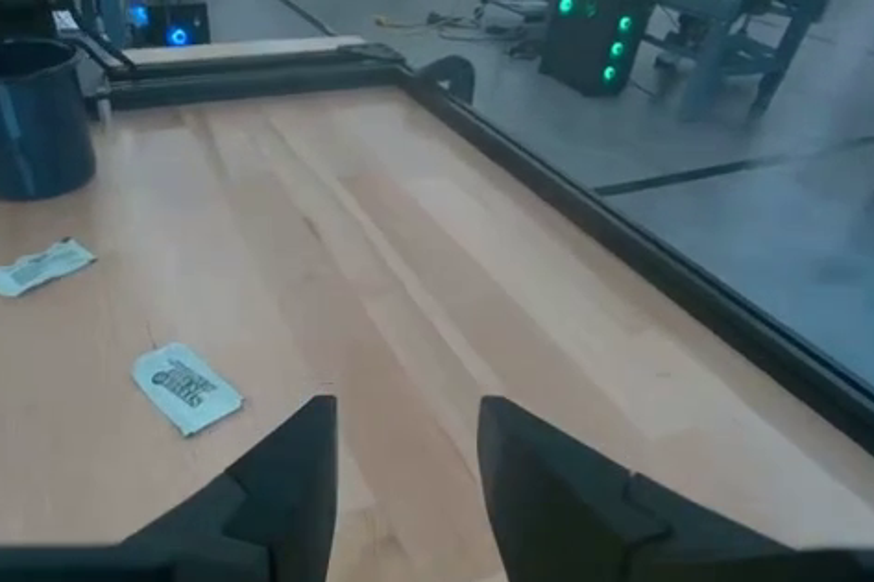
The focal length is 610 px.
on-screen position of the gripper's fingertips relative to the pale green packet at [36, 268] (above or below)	Below.
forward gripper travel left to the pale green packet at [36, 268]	272 millimetres.
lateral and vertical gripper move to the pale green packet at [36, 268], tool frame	217 millimetres left, 39 millimetres down.
